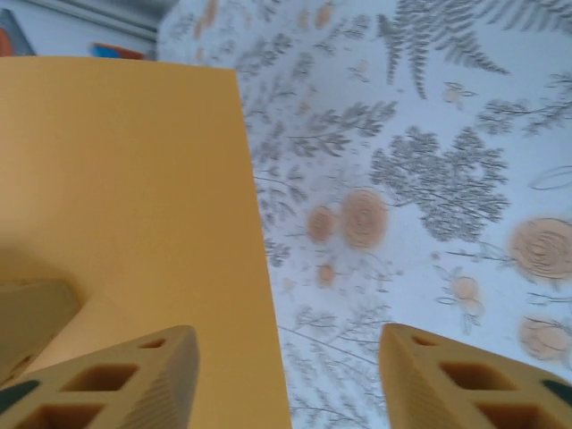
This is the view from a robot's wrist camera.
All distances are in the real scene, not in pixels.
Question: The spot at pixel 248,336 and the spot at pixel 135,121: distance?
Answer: 11.3 cm

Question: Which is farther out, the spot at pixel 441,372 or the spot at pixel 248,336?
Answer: The spot at pixel 248,336 is deeper.

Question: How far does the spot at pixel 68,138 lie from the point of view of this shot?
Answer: Maybe 14.3 cm.

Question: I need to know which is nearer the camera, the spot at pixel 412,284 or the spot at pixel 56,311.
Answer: Pretty sure it's the spot at pixel 56,311.

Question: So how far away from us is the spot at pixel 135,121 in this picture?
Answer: Approximately 15.0 cm.

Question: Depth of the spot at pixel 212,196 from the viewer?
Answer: Roughly 16.3 cm.

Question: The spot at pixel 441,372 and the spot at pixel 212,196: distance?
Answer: Somewhere around 12.1 cm.

